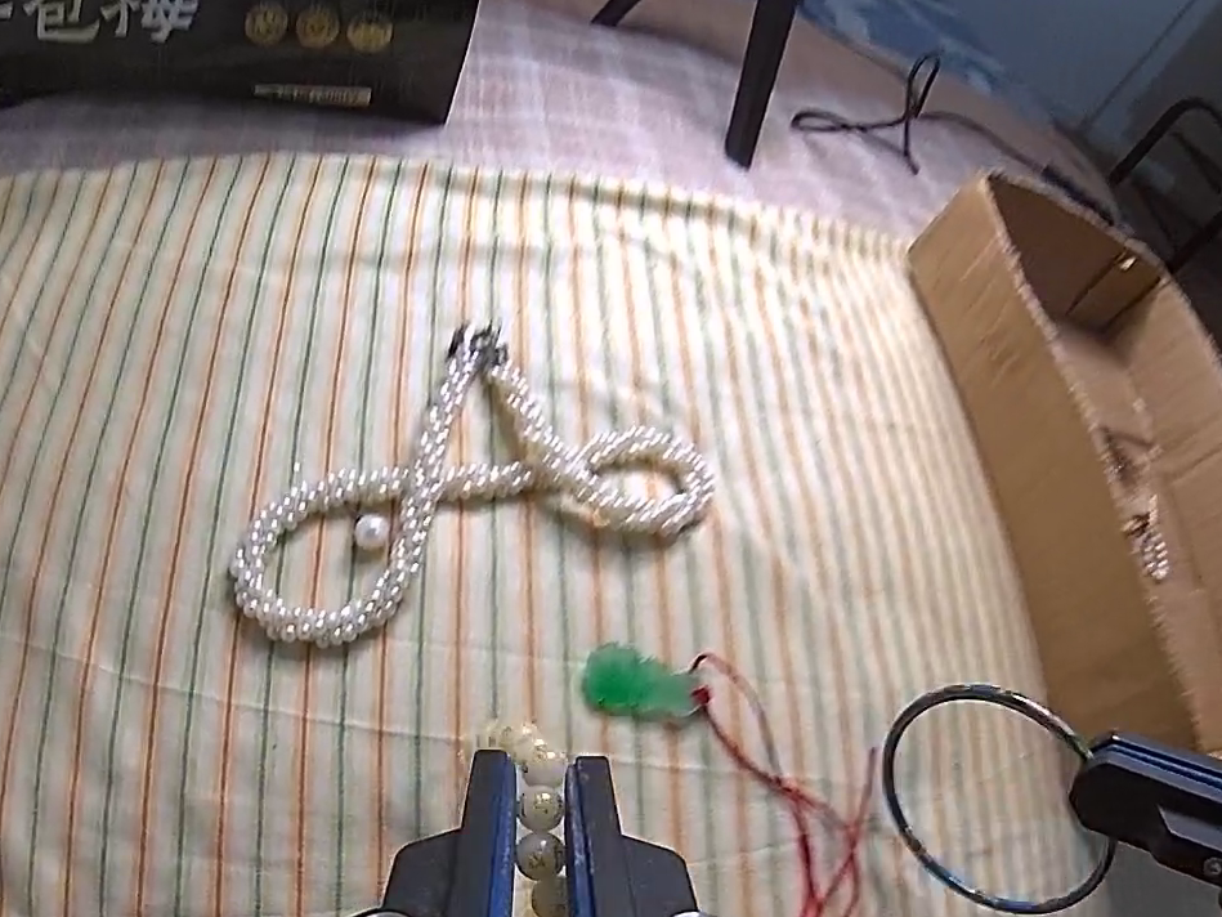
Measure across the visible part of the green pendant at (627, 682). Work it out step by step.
Physical size ≈ 3.1 cm
Edge pixels: (580, 673), (694, 695)
Size in the image = √((694 - 580)² + (695 - 673)²) = 116 px
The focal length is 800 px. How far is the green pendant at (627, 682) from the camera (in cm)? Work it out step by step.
Distance = focal length × physical size / size in the image = 800 × 3.1 / 116 = 21.4 cm
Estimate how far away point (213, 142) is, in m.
0.251
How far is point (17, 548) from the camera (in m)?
0.175
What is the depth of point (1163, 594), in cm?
28.0
